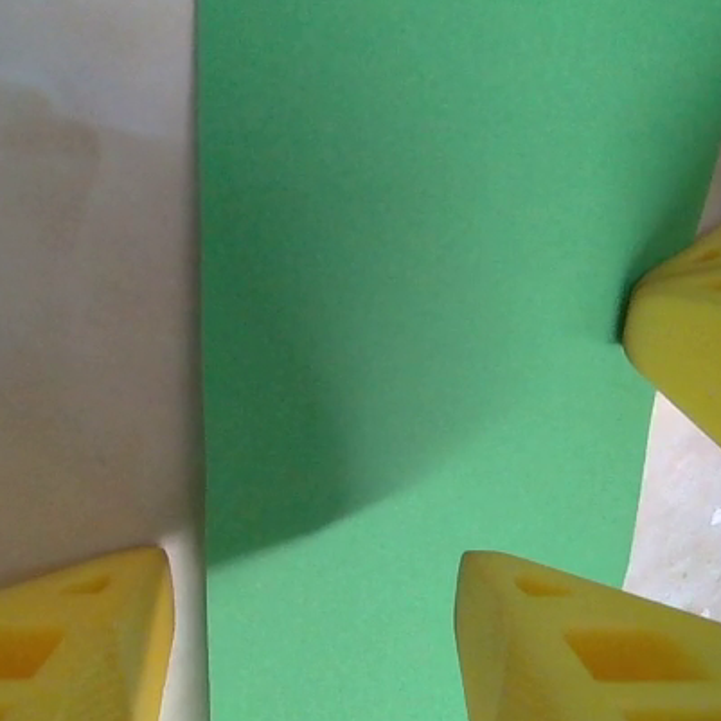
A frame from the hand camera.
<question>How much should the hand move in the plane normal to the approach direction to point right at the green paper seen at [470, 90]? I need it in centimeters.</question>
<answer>Right: 2.0 cm, then up: 5.9 cm</answer>
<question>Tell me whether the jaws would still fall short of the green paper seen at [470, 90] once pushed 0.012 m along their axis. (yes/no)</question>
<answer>Yes</answer>
